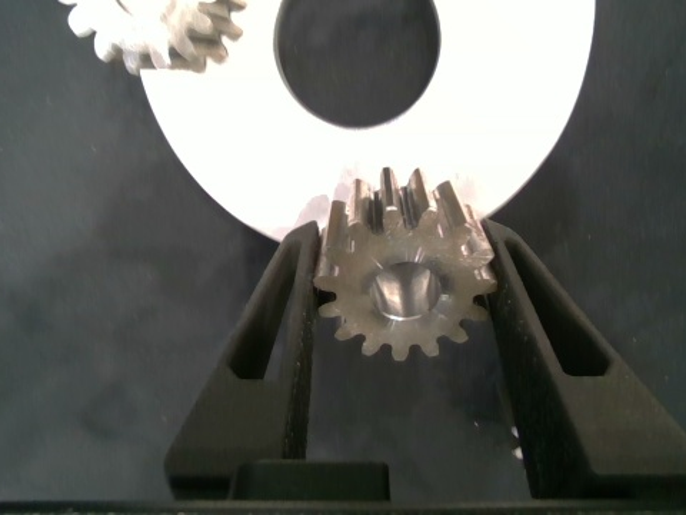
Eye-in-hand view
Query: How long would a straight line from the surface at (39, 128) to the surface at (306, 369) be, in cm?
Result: Close to 14.4cm.
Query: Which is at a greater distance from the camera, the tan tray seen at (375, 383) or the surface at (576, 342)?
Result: I don't see a tan tray.
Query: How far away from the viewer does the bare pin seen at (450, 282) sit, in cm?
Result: No bare pin in view, so I can't say.
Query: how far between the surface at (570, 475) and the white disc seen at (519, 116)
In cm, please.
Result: Looks like 10.6cm.
